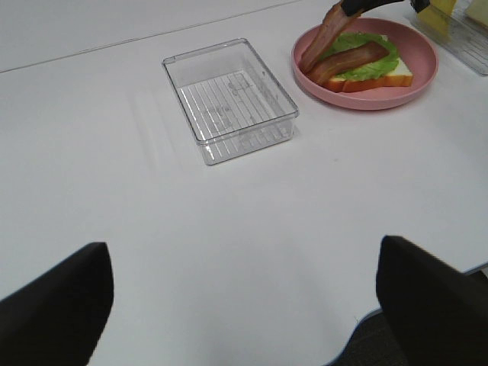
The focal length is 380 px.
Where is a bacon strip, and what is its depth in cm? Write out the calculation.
Pixel: (343, 61)
Opposite edges: (310, 78), (380, 45)
Size in the image = √((380 - 310)² + (78 - 45)²) = 77 px
True size ≈ 11.9 cm
Distance = focal length × true size / size in the image = 380 × 11.9 / 77 = 58.7 cm
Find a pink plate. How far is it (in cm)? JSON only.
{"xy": [417, 52], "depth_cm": 57.8}
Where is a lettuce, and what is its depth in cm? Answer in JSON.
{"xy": [374, 70], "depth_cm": 54.3}
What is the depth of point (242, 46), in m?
0.57
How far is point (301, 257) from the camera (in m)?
0.39
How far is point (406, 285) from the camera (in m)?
0.10
